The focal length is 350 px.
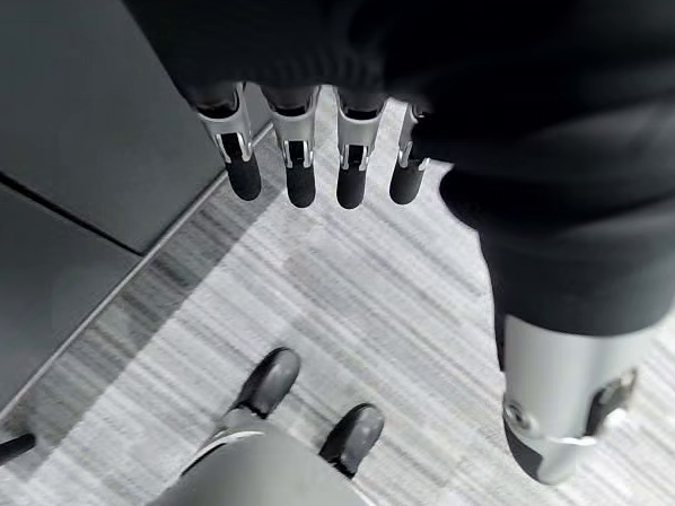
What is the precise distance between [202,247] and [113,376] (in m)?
0.252

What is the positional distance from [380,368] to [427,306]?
14.6 cm

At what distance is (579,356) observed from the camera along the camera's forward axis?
6.5cm

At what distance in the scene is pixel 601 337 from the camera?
6.0 cm

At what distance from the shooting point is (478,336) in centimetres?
66.0

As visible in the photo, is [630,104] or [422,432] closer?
[630,104]

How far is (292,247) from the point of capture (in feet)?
2.133

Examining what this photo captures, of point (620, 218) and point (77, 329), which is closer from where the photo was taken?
point (620, 218)

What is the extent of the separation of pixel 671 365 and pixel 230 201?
952mm

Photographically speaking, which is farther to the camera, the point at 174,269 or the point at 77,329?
the point at 174,269

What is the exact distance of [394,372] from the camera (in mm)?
626

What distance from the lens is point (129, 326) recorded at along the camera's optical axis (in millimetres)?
593

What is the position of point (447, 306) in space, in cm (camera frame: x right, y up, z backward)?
(21.2, -10.3, -66.5)

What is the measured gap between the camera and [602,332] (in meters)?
0.059

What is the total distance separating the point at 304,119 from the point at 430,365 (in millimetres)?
590

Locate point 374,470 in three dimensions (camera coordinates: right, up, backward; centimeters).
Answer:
(6.4, -37.5, -58.5)

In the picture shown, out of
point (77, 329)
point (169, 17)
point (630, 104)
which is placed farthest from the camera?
point (77, 329)

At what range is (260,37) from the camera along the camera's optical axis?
0.067 m

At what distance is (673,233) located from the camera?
46mm

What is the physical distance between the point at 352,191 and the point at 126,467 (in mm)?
635

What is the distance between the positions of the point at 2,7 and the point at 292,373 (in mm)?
555

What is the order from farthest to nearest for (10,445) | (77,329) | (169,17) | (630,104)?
(10,445)
(77,329)
(169,17)
(630,104)

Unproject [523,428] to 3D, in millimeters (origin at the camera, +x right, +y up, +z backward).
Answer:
(48, -46, -87)
